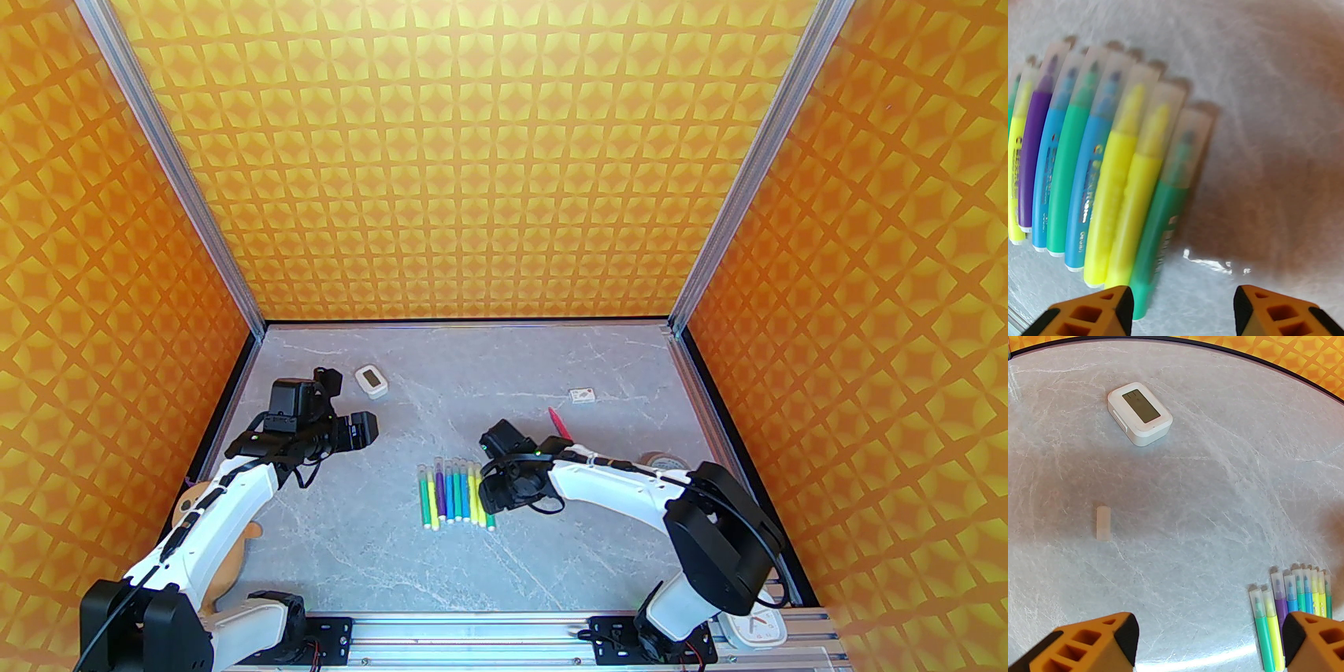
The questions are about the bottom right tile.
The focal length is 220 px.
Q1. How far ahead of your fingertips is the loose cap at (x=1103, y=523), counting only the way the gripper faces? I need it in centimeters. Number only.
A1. 13.4

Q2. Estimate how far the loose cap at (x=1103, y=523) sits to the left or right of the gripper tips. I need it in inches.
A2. 3.9 to the left

